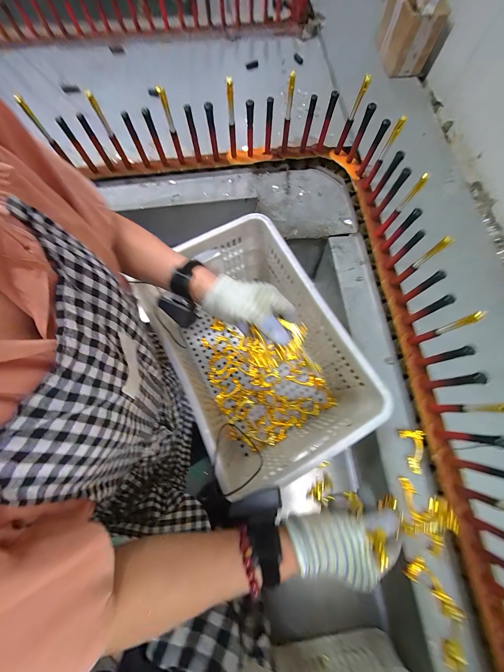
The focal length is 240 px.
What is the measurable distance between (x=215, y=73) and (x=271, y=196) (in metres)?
0.493

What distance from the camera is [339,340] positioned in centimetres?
50.8

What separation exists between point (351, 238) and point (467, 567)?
0.768m

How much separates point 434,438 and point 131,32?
1601 millimetres

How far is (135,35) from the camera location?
0.890 meters

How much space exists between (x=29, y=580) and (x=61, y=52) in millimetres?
1464

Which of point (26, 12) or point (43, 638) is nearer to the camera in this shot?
point (43, 638)

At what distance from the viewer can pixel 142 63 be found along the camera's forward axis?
33.70 inches

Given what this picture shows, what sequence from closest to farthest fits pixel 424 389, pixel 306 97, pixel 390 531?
pixel 390 531, pixel 424 389, pixel 306 97

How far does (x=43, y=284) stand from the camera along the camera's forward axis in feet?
0.592

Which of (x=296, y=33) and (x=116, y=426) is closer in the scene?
(x=116, y=426)

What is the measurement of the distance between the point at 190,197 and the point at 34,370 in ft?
2.364

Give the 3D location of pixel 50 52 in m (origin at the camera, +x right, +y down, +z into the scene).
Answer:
(-0.719, -1.015, 0.868)

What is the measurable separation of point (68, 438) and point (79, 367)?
5.3 cm

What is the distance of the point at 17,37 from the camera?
0.845 meters

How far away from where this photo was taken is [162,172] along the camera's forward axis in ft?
2.339

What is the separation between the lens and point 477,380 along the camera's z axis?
42.7cm

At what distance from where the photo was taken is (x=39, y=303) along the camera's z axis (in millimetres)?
181

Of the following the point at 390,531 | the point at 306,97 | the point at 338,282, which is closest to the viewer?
the point at 390,531

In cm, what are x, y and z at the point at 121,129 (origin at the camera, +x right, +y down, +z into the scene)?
(-50.2, -79.0, 93.0)

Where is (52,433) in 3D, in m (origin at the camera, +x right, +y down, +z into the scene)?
(-0.142, 0.070, 0.173)

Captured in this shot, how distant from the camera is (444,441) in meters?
0.506
